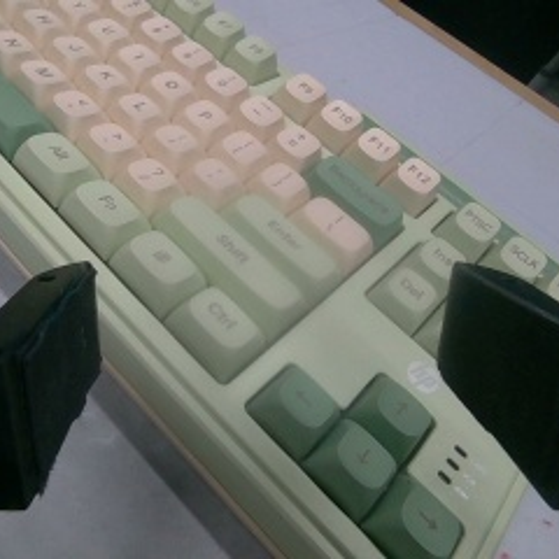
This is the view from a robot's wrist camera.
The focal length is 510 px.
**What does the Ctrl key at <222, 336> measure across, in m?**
~0.022 m

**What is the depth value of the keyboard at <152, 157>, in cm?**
~16.8 cm

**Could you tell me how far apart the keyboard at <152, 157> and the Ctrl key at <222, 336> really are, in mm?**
~71 mm

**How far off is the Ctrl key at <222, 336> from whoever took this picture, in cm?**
~12.9 cm

